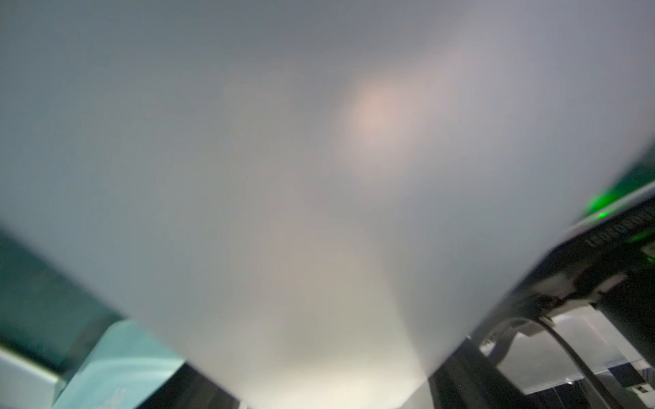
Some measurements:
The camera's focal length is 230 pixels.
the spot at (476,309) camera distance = 3.0 in.
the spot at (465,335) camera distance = 2.9 in.
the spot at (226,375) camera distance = 2.4 in.
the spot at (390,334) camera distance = 2.8 in.
